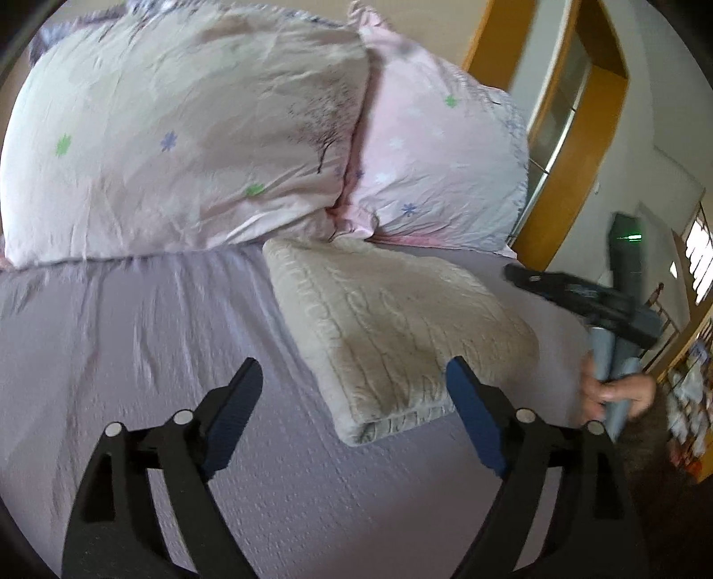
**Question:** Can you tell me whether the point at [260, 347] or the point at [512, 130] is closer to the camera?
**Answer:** point at [260, 347]

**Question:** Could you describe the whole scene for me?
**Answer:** A folded cream cable-knit item lies on a bed with a greyish-lilac sheet, with two decorated pillows behind it. Dark gripper fingers reach in from the bottom, and on the right a blurred hand holds a dark device. Wooden frames and a pale wall can be seen in the background.

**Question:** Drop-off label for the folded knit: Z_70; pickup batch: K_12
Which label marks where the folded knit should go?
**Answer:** The folded knit should go to Z_70.

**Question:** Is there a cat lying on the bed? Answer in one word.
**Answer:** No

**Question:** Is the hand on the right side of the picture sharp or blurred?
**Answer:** The hand on the right looks blurred.

